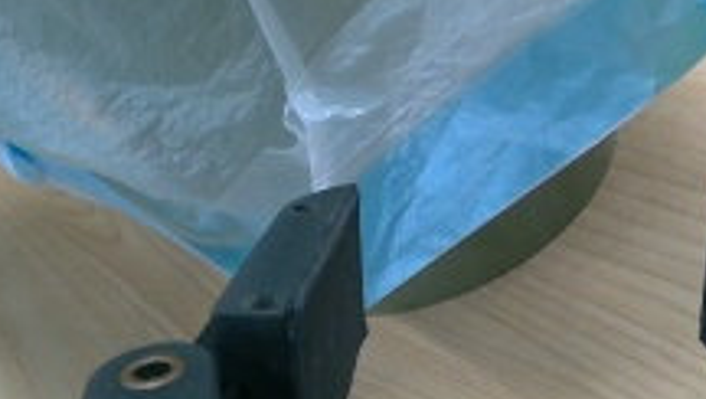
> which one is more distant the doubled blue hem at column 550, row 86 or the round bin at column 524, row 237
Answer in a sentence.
Comparing how far the doubled blue hem at column 550, row 86 and the round bin at column 524, row 237 are from the camera, the farther is the round bin.
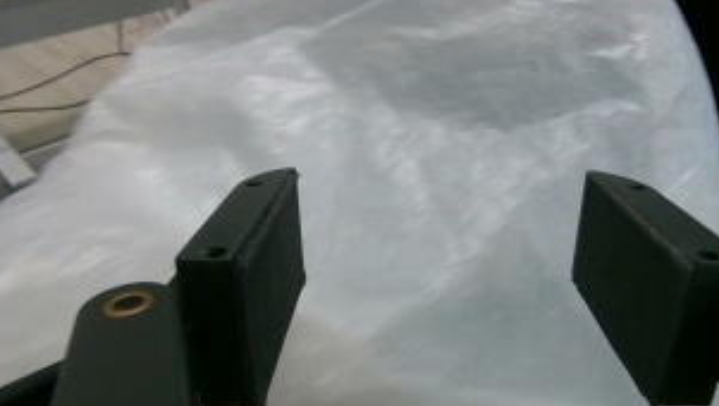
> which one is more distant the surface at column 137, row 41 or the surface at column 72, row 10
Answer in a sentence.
Comparing how far the surface at column 137, row 41 and the surface at column 72, row 10 are from the camera, the farther is the surface at column 137, row 41.
